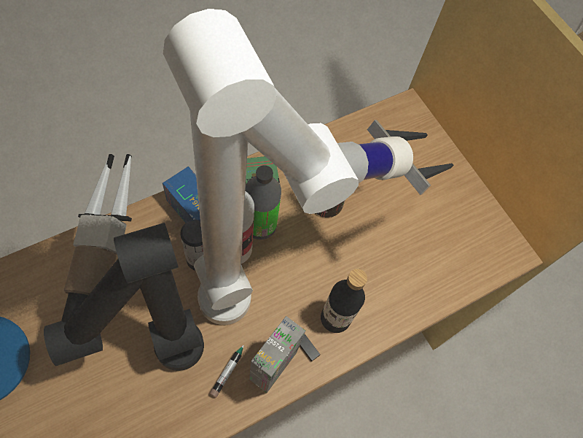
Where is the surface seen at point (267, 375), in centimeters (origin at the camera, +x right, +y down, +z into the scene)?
(-3.9, 24.7, 90.7)

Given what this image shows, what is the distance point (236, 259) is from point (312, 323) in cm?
30.2

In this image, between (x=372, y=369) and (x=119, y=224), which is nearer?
(x=119, y=224)

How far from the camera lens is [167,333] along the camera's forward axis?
0.928 m

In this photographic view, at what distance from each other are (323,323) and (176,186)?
389mm

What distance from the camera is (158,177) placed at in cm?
209.4

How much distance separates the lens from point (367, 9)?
2534 mm

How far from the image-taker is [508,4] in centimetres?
99.9

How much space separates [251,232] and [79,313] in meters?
0.330

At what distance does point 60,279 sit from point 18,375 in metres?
0.188

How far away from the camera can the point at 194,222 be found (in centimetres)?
103.0

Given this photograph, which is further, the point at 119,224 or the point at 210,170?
the point at 119,224

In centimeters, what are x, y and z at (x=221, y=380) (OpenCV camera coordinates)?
(-12.5, 29.0, 103.1)

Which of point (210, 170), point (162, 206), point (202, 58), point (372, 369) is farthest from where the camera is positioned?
point (372, 369)

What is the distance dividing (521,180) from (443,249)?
20.7 cm

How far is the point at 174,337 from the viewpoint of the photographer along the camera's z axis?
0.942m

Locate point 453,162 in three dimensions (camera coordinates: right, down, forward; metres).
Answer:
(0.365, -0.127, 1.291)

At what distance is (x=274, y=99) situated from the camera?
51.6 centimetres

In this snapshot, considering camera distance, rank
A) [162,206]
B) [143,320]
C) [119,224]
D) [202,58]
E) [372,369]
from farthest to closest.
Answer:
1. [372,369]
2. [162,206]
3. [143,320]
4. [119,224]
5. [202,58]

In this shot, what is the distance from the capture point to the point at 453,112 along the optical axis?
1.267m

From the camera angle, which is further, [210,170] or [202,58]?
[210,170]

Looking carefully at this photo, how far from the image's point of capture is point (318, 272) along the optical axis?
115.1 cm

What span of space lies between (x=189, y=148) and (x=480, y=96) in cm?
125.5
